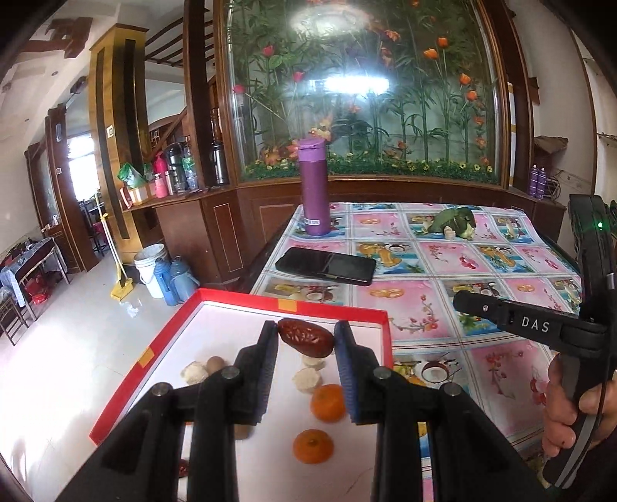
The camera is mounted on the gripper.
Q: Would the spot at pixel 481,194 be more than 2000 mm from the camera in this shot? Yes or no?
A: no
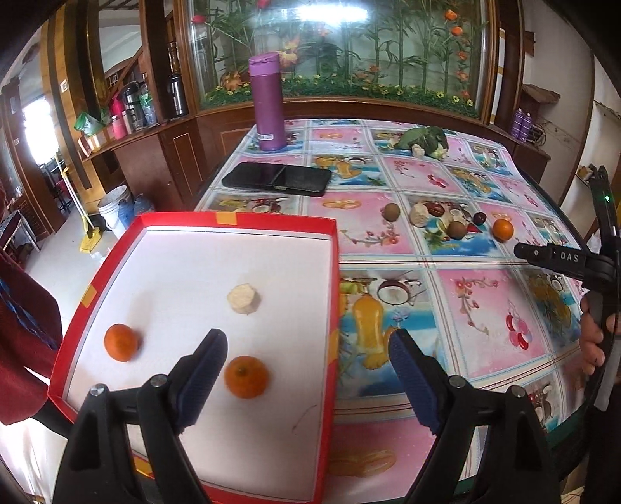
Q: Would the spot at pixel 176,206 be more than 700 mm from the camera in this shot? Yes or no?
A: yes
